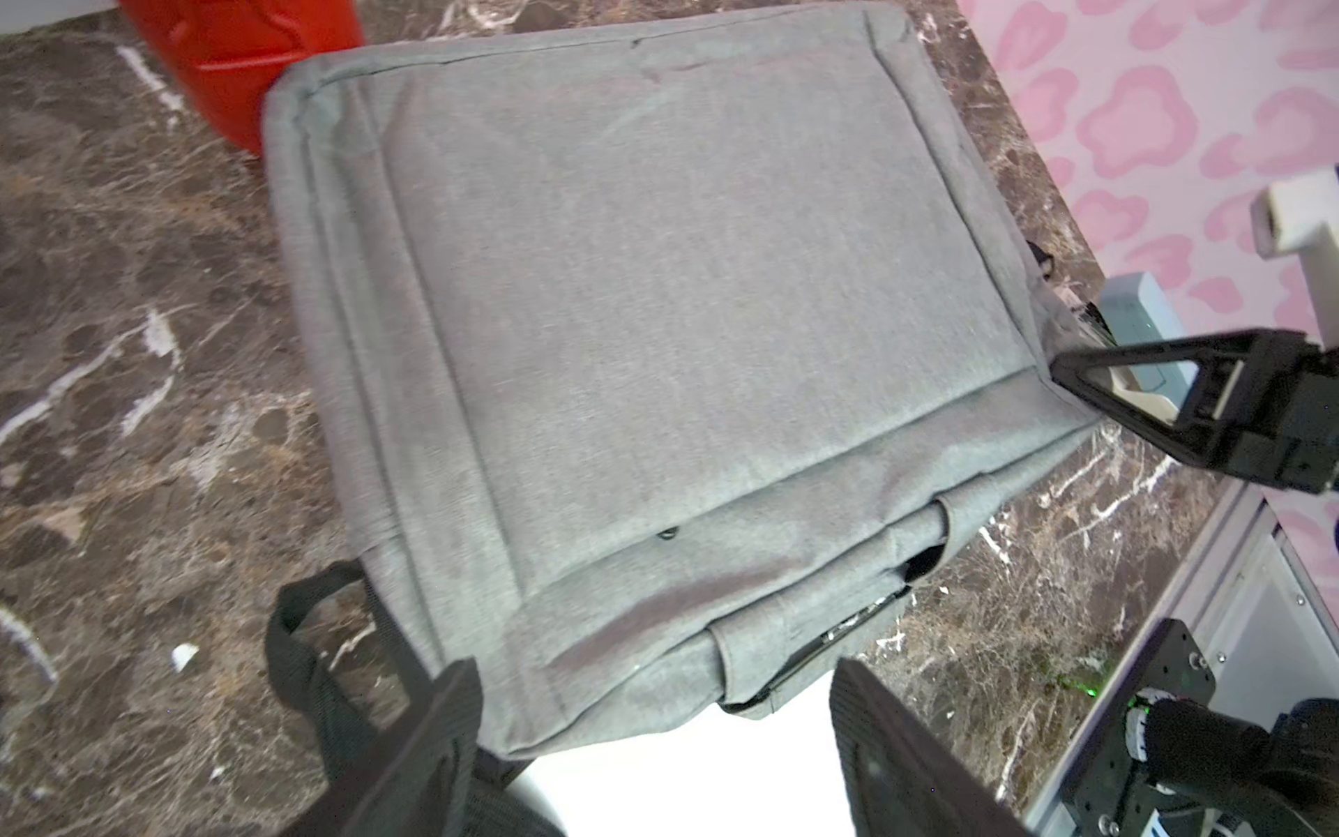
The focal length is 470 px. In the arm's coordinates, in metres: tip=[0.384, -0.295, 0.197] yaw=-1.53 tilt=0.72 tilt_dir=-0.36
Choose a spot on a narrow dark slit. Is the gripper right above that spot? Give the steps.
Narrow dark slit: at (835, 640)
Going straight down, the gripper lands at: (572, 594)
Error right in the picture ≈ 0.144 m
Error up in the picture ≈ -0.033 m
Picture right, in the arm's axes = (cos(yaw), sin(yaw)) = (cos(-1.53), sin(-1.53)) = (0.041, -0.999)
Picture up, in the arm's axes = (-sin(yaw), cos(yaw)) = (0.999, 0.041)
Move = error right × picture right + error up × picture up = 0.144 × (0.041, -0.999) + (-0.033) × (0.999, 0.041) = (-0.027, -0.145) m
Target = tip + move = (0.384, -0.295) + (-0.027, -0.145) = (0.357, -0.440) m
Length of the move = √((-0.027)² + (-0.145)²) = 0.147 m
Lined up (within 0.02 m)? 0.147 ≥ 0.02, so no
